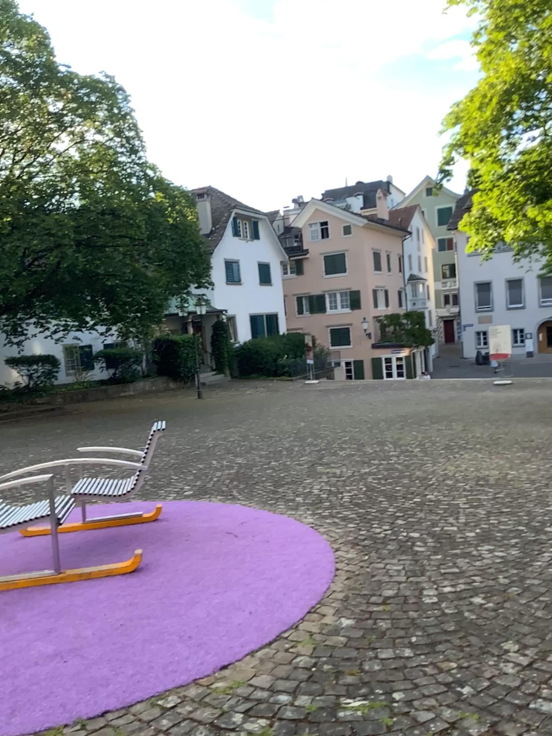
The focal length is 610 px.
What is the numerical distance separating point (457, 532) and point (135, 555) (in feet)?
7.56

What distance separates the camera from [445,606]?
10.4 feet

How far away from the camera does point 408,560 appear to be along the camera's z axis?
12.9 feet

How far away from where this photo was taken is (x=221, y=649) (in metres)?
2.84

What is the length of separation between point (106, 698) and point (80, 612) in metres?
1.01

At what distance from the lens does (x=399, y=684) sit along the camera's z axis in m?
2.45

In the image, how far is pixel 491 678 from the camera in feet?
7.94

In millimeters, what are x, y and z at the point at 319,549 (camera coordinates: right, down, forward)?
(310, 1321, 4266)

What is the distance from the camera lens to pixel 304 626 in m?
3.08

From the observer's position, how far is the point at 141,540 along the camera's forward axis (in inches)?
184

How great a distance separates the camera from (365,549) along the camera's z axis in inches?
167

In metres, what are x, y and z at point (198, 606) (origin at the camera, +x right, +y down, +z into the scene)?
(-0.42, 1.37, 3.39)

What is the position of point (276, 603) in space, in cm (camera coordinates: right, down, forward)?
(1, 134, 336)

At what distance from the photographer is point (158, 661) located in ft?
9.08
